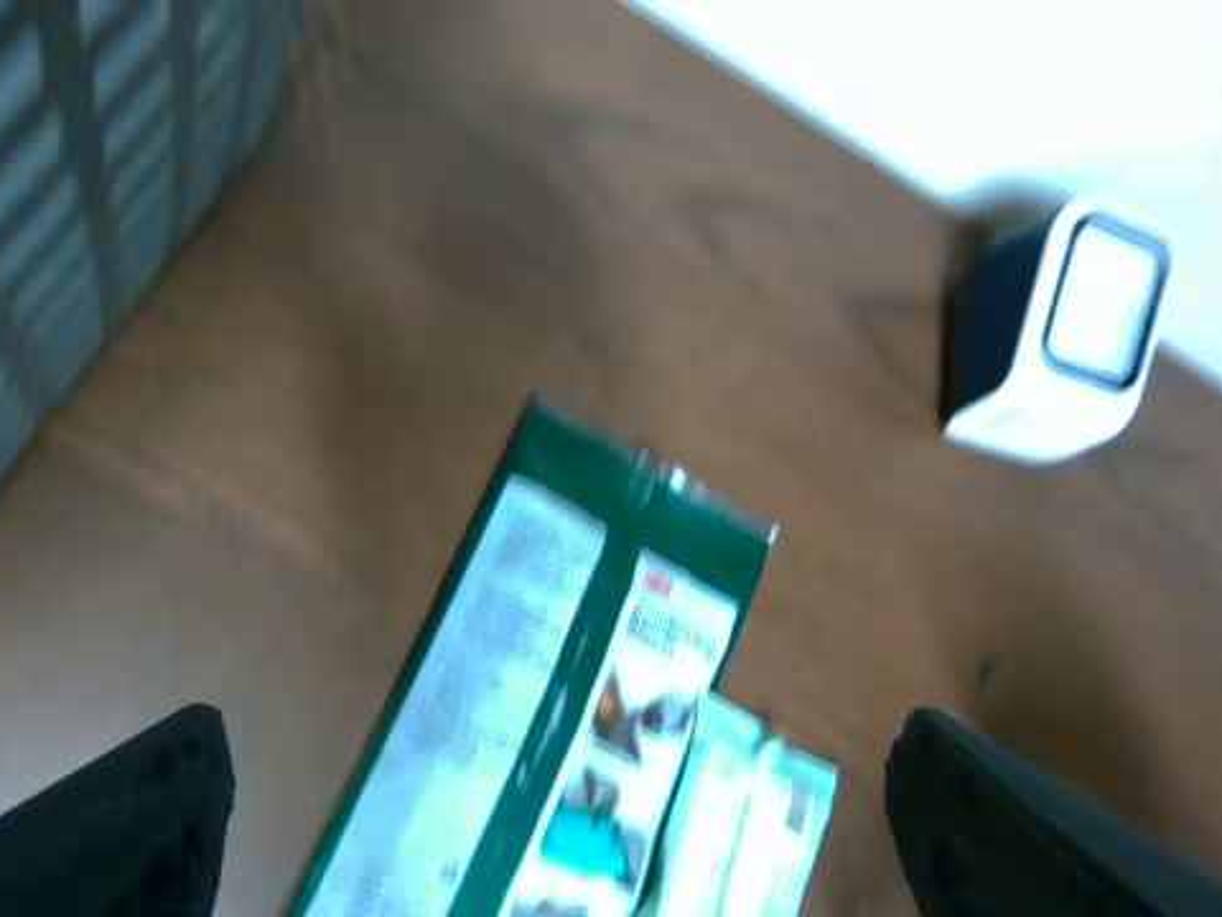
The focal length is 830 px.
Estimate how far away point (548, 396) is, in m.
0.394
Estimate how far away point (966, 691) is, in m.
0.444
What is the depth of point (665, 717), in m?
0.370
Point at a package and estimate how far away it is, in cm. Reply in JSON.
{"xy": [500, 818], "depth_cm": 33.0}
